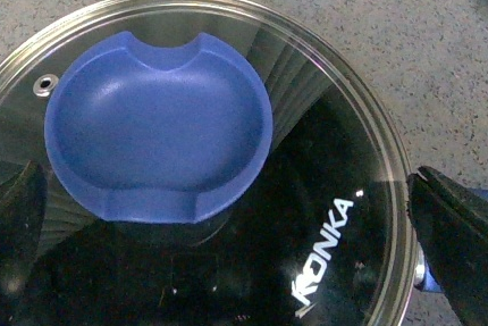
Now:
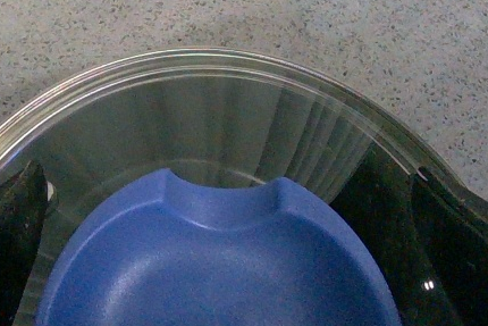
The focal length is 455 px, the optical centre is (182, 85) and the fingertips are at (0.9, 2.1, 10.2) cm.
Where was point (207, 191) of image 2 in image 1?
[158, 50]
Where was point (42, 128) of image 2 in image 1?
[50, 50]
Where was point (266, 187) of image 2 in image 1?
[193, 43]
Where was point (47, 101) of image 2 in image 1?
[52, 32]
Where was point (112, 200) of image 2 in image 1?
[92, 50]
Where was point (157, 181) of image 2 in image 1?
[121, 38]
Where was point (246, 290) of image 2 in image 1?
[181, 98]
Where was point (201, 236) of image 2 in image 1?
[152, 72]
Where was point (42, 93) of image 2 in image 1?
[48, 27]
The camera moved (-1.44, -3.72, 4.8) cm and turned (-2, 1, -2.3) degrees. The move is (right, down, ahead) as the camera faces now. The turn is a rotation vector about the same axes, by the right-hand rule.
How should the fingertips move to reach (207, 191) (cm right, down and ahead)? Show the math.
In image 1: (158, 50)
Lens distortion: small
Without the rotation = (158, 50) rotated by (2, -1, 2.3) degrees = (152, 33)
Shift in y = 33 - 191 = -158 px
Pixels from centre = 33 - 85 = -52 px
Depth = (focal length * move down - pixels from centre * move ahead) / shift = (455 * (-3.72) - (-52) * 4.8) / (-158) = (-1692.6 - (-249.6)) / (-158) = -1443 / (-158) = 9.1 cm
Right of the camera = (x - centre x) * depth / focal length = (207 - 182) * 9.1 / 455 = 0.5 cm
Down from the camera = (y - centre y) * depth / focal length = (191 - 85) * 9.1 / 455 = 2.1 cm
Offset = (right, down, depth) - fingertips = (0.5, 2.1, 9.1) - (0.9, 2.1, 10.2) = (-0.4, 0.0, -1.1) cm
Is that point where the fingertips would close? yes
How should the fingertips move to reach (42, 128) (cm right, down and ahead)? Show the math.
In image 1: (50, 50)
Lens distortion: small
Without the rotation = (50, 50) rotated by (2, -1, 2.3) degrees = (43, 28)
Shift in y = 28 - 128 = -100 px
Pixels from centre = 28 - 85 = -57 px
Depth = (focal length * move down - pixels from centre * move ahead) / shift = (455 * (-3.72) - (-57) * 4.8) / (-100) = (-1692.6 - (-273.6)) / (-100) = -1419 / (-100) = 14.2 cm
Right of the camera = (x - centre x) * depth / focal length = (42 - 182) * 14.2 / 455 = -4.4 cm
Down from the camera = (y - centre y) * depth / focal length = (128 - 85) * 14.2 / 455 = 1.3 cm
Offset = (right, down, depth) - fingertips = (-4.4, 1.3, 14.2) - (0.9, 2.1, 10.2) = (-5.3, -0.8, 4.0) cm
Is that point where the fingertips would close? no
